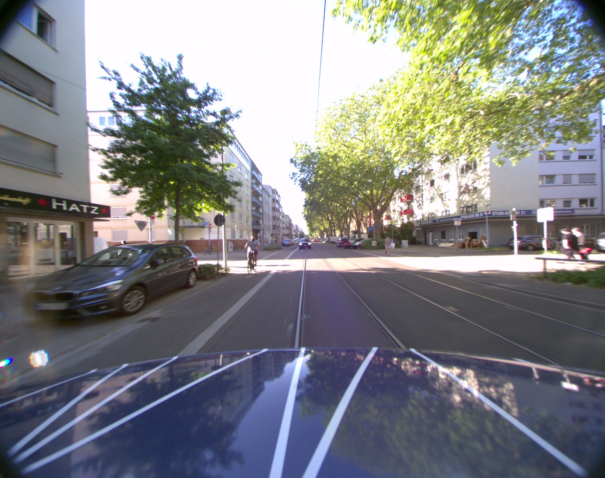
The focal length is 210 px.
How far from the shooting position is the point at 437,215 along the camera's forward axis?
3476 cm

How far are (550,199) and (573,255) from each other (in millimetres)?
21600

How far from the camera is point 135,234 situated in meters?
25.7

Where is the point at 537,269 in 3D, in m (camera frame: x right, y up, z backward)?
(11.10, -1.33, -10.08)

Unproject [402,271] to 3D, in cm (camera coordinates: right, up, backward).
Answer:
(484, -149, -1041)

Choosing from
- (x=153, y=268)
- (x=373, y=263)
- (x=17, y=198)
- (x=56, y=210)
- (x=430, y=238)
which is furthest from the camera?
(x=430, y=238)

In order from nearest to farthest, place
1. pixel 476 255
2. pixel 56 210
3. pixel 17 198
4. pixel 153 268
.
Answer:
1. pixel 153 268
2. pixel 17 198
3. pixel 56 210
4. pixel 476 255

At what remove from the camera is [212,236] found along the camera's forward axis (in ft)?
93.5

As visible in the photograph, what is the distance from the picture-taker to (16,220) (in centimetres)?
788

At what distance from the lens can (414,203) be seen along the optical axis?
42310mm

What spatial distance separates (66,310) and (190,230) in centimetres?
2706

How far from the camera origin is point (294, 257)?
64.8 ft

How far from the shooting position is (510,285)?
24.5 ft

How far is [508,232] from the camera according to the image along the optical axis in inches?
964

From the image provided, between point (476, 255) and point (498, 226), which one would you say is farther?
point (498, 226)

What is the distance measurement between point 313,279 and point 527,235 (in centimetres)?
2988

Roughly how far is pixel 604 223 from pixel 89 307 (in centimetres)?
4334

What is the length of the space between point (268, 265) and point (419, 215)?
36608 millimetres

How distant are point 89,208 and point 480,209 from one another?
35.8m

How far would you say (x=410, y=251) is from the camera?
24117 millimetres

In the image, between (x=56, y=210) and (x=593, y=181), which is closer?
(x=56, y=210)

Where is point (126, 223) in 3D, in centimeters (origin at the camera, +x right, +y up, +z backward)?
(-2146, 209, -2569)

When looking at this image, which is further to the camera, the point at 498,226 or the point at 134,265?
the point at 498,226
